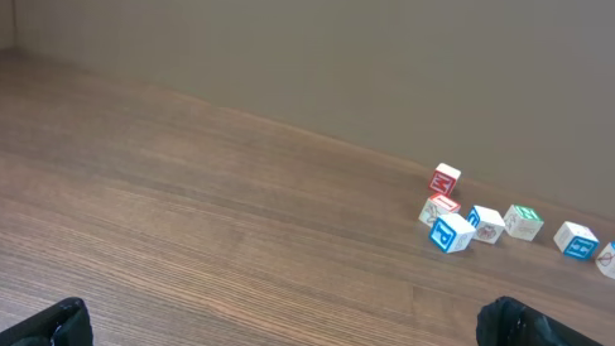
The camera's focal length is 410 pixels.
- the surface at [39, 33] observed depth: 63.1 cm.
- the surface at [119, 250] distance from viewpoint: 33.0 cm.
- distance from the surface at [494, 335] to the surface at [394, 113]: 54.5 cm.
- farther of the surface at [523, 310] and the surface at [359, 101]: The surface at [359, 101].
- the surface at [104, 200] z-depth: 38.0 cm.
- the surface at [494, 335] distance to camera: 9.4 cm.
